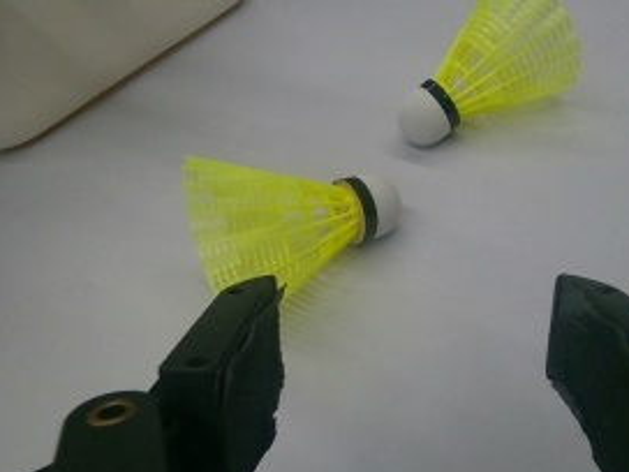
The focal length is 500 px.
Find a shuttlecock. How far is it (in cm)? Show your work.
Location: (509, 65)
Edge pixels: (421, 86), (571, 26)
Apparent size = sqrt((571 - 421)^2 + (86 - 26)^2) = 162 px
Actual size: about 7.0 cm
Depth = focal length * actual size / apparent size = 500 * 7.0 / 162 = 21.6 cm
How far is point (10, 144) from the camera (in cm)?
29.4
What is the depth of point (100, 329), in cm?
20.1
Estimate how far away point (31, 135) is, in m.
0.296
